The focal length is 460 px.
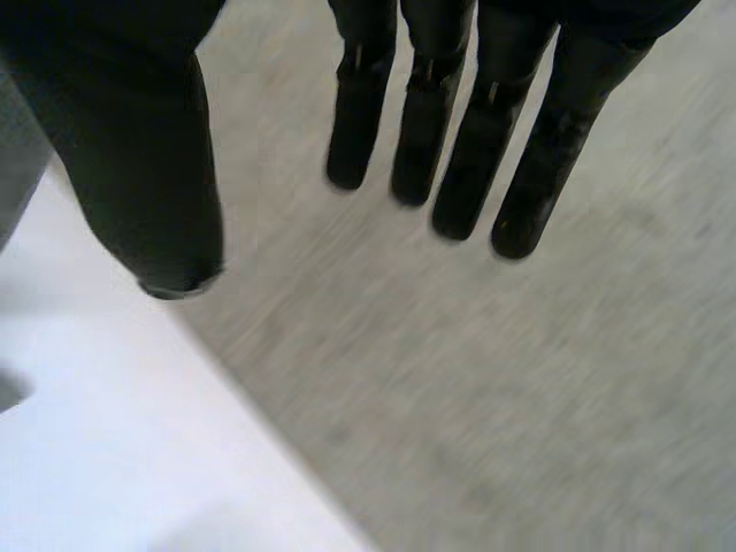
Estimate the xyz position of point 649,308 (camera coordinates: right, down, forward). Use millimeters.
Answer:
(358, 46, 564)

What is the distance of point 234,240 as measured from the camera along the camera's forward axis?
0.731 meters

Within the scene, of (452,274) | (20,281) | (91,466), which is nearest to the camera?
(91,466)

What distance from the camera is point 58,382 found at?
42.9 centimetres

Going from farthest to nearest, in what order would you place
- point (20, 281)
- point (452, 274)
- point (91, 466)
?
point (452, 274) > point (20, 281) > point (91, 466)

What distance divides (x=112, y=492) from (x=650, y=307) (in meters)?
0.617

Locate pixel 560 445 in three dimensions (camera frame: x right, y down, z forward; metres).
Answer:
(0.249, 0.219, 0.569)

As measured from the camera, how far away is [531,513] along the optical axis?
0.567 meters

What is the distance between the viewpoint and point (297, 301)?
68.8cm

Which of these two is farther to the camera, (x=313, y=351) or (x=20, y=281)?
(x=313, y=351)

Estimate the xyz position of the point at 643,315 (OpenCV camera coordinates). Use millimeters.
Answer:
(351, 55, 565)

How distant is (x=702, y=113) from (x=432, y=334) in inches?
17.75

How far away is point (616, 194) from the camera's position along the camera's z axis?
59.2 centimetres

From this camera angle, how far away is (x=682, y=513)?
1.728 ft

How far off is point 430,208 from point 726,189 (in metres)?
0.369

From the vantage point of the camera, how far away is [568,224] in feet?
1.976

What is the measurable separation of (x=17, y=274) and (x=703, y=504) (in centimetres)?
83.9

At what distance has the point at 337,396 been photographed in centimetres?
65.2

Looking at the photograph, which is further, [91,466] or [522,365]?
[522,365]

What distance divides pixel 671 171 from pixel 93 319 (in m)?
0.755

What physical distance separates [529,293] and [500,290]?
0.122ft

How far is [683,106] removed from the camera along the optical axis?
58.6 cm

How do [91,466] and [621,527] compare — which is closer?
[91,466]
